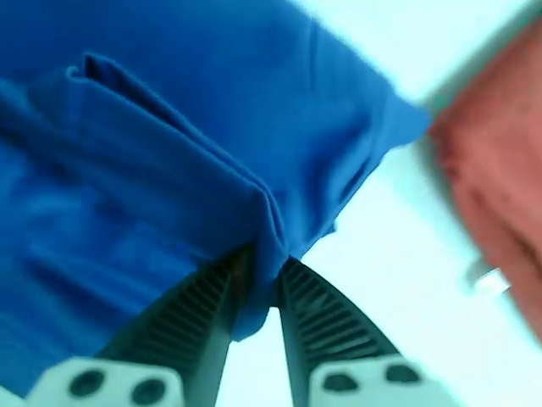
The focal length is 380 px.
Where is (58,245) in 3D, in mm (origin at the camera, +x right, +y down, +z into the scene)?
(-94, 18, 162)

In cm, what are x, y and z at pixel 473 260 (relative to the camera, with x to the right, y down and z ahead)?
(10.4, 3.0, 20.6)

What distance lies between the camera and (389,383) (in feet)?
0.24

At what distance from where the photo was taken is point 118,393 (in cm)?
6.8

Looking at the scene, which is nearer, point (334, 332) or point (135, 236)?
point (334, 332)

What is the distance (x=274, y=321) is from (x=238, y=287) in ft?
0.23

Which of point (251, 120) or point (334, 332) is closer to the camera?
point (334, 332)

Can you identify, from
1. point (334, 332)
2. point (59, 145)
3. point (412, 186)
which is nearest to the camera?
point (334, 332)

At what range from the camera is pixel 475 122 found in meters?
0.17

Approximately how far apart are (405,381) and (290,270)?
5.2 cm

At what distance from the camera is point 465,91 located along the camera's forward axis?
0.610 ft

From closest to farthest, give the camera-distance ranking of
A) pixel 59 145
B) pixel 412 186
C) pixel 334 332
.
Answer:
pixel 334 332 → pixel 59 145 → pixel 412 186

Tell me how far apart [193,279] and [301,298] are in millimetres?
33

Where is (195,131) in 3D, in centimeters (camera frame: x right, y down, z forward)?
(-3.6, -3.1, 16.2)

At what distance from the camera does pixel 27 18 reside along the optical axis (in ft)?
0.52

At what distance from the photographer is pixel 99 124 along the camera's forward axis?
15.6 centimetres

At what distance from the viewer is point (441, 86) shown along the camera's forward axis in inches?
7.64

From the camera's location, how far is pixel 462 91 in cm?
19.3

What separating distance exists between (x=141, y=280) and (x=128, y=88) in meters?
0.08

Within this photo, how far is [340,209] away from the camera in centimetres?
18.1

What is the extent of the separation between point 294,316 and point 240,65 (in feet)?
0.38
